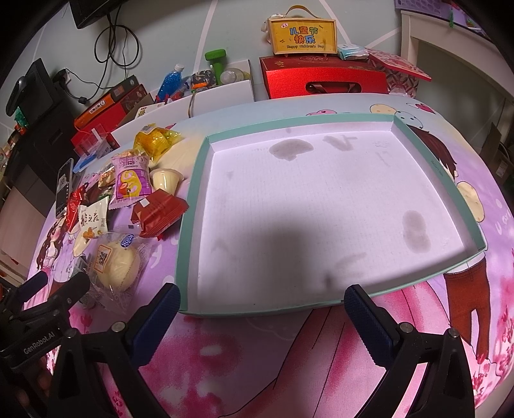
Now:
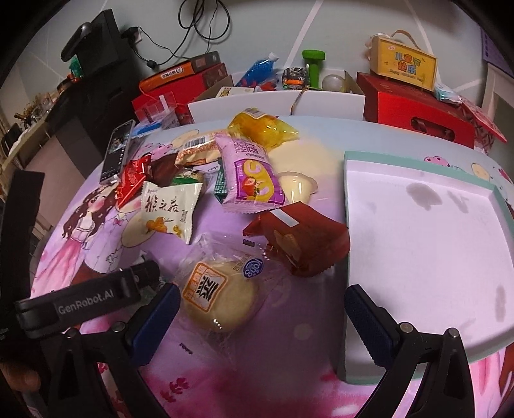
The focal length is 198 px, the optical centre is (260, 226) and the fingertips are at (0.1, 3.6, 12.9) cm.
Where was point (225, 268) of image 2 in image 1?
[111, 244]
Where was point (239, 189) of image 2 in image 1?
[117, 192]
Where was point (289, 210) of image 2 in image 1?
[150, 196]
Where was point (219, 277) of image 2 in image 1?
[107, 250]
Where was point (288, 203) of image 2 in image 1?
[152, 192]
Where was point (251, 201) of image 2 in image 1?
[127, 198]
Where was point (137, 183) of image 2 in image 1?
[76, 208]
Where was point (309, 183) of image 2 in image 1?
[172, 173]
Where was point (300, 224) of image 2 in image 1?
[149, 204]
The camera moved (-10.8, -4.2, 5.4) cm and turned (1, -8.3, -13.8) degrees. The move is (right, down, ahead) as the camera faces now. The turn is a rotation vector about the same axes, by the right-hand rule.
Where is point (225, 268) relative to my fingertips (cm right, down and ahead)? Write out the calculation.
Match in image 1: (111, 244)
Lens distortion: too large to triangulate
Estimated depth ≈ 13.5 cm
Right of the camera = (x - centre x) × depth / focal length = (225 - 260) × 13.5 / 198 = -2.4 cm
Down from the camera = (y - centre y) × depth / focal length = (268 - 226) × 13.5 / 198 = 2.9 cm
Offset = (right, down, depth) - fingertips = (-2.4, 2.9, 13.5) - (0.1, 3.6, 12.9) = (-2.5, -0.7, 0.6) cm
Would closing now pinch that exact spot? maybe
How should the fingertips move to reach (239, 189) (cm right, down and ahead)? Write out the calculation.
Match in image 1: (117, 192)
Lens distortion: too large to triangulate
Estimated depth ≈ 15.3 cm
Right of the camera = (x - centre x) × depth / focal length = (239 - 260) × 15.3 / 198 = -1.6 cm
Down from the camera = (y - centre y) × depth / focal length = (189 - 226) × 15.3 / 198 = -2.9 cm
Offset = (right, down, depth) - fingertips = (-1.6, -2.9, 15.3) - (0.1, 3.6, 12.9) = (-1.7, -6.5, 2.4) cm
Would closing now pinch that exact spot? no
